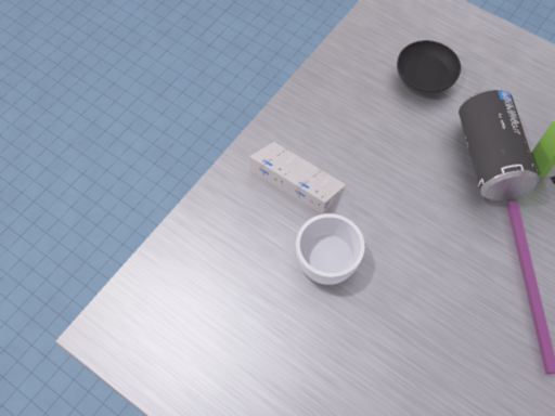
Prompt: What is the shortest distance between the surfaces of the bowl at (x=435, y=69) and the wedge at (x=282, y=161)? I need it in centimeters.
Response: 16.3 cm

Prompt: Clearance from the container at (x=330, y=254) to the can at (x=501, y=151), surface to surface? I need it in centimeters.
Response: 15.6 cm

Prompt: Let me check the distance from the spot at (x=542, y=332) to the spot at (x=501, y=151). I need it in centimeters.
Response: 20.5 cm

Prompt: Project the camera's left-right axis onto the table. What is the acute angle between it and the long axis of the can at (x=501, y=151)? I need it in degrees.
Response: 84°

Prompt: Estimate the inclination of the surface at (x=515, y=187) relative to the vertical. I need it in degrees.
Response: 0°

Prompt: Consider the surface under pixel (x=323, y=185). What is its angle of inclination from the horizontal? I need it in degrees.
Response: 32°

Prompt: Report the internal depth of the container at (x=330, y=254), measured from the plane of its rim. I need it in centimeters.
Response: 3.8 cm

